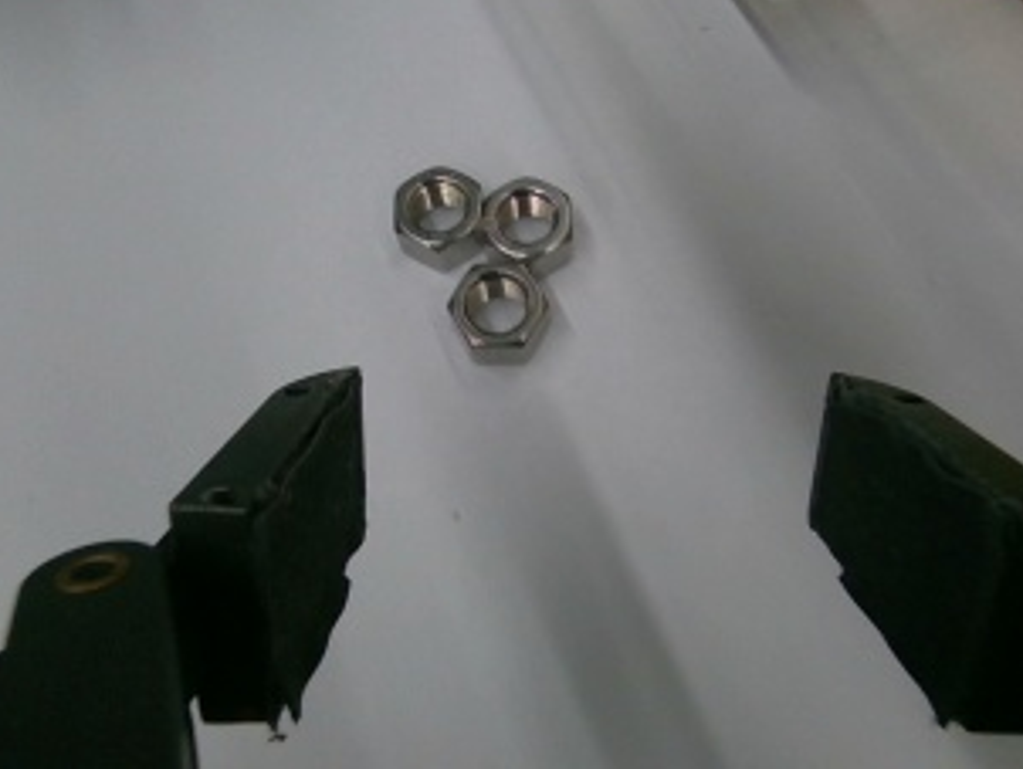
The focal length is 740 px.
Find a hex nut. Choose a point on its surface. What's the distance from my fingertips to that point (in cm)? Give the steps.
Where the fingertips would meet: pixel (575, 405), depth ~ 11.2 cm
Hex nut: pixel (526, 201), depth ~ 18.3 cm
Forward = object depth - fingertip depth = 18.3 - 11.2 = 7.1 cm
Right of the fingertips ~ -0.6 cm
Down from the fingertips ~ -4.6 cm
Straight-line distance = sqrt(forward**2 + right**2 + down**2) = sqrt(7.1**2 + (-0.6)**2 + (-4.6)**2) = 8.5 cm
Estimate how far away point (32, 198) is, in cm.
19.6
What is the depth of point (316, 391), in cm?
9.1
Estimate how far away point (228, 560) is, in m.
0.07
